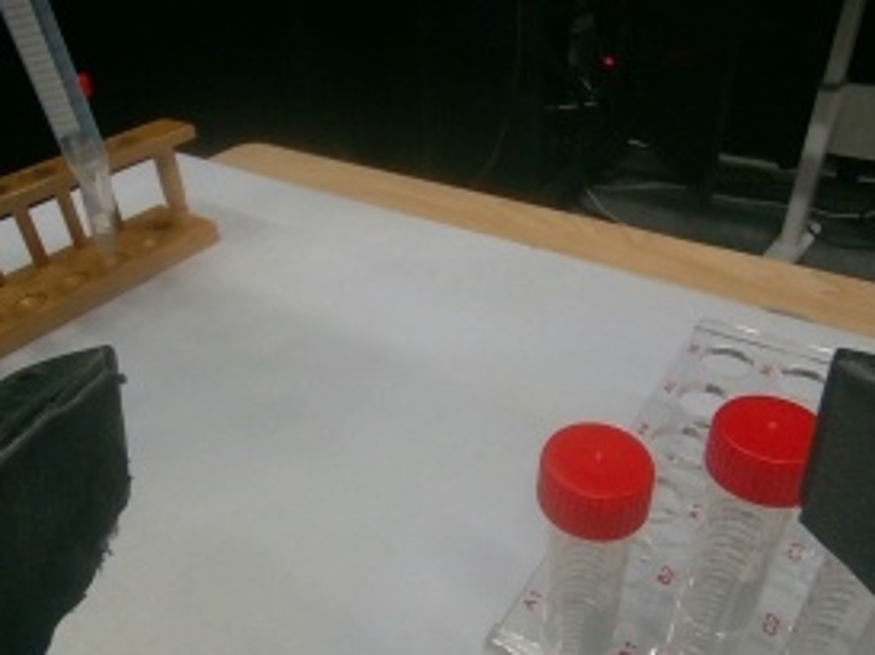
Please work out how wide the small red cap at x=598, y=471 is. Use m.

0.019 m

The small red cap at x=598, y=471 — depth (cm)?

12.5 cm

